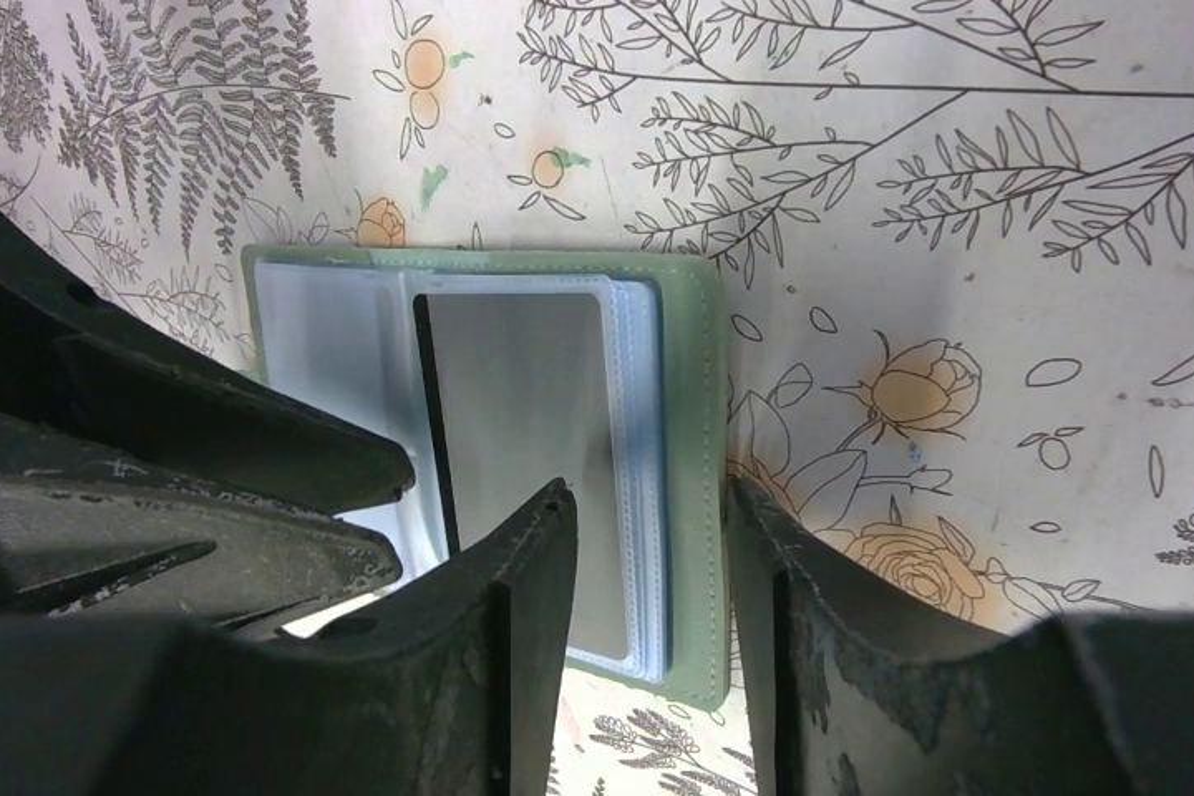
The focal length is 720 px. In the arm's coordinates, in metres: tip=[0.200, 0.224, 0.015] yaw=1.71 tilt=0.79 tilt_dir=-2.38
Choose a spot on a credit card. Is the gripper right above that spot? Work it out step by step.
Credit card: pixel (528, 417)
Where the gripper would land: (664, 486)
Gap right in the picture ≈ -0.035 m
Gap up in the picture ≈ 0.011 m
Picture right, in the arm's axes = (cos(yaw), sin(yaw)) = (cos(1.71), sin(1.71)) = (-0.139, 0.990)
Picture up, in the arm's axes = (-sin(yaw), cos(yaw)) = (-0.990, -0.139)
Move = gap right × picture right + gap up × picture up = -0.035 × (-0.139, 0.990) + 0.011 × (-0.990, -0.139) = (-0.006, -0.036) m
New position = tip + move = (0.200, 0.224) + (-0.006, -0.036) = (0.194, 0.188) m
Length of the move = √((-0.006)² + (-0.036)²) = 0.036 m
Lined up (within 0.02 m)? 0.036 ≥ 0.02, so no
